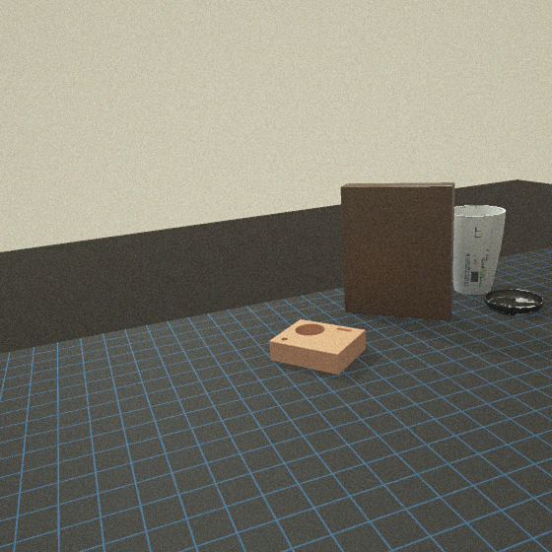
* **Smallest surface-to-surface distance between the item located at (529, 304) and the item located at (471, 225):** 20 millimetres
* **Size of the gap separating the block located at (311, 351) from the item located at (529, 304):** 176 millimetres
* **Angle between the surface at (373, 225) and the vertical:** 0°
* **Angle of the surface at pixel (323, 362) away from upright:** 0°
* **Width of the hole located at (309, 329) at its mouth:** 32 millimetres
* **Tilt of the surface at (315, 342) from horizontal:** 0°
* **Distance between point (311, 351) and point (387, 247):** 174 millimetres
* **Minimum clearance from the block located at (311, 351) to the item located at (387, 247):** 88 millimetres
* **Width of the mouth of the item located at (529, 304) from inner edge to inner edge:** 63 millimetres
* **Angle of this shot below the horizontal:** 17°
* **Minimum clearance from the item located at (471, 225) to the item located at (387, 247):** 61 millimetres
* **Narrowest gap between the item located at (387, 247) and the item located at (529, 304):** 42 millimetres
